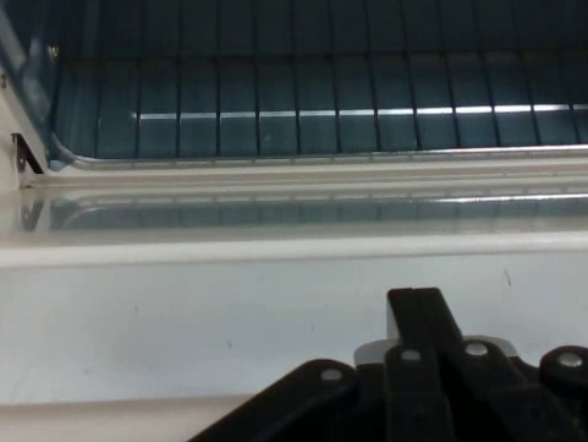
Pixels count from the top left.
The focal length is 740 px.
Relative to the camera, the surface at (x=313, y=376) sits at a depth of 14 cm.
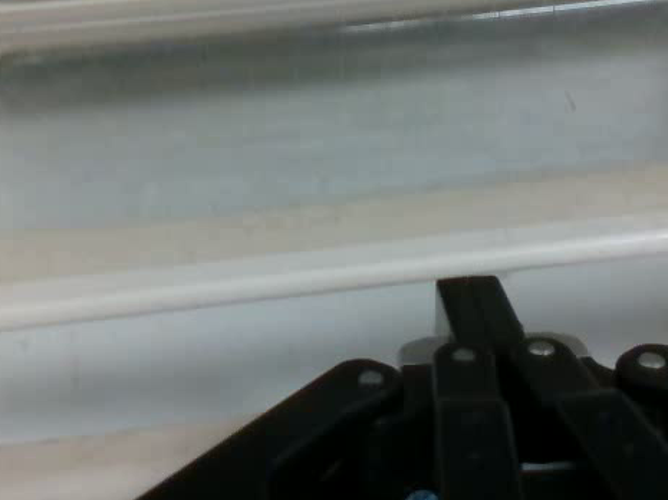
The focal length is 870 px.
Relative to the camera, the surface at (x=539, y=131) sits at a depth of 40 cm.
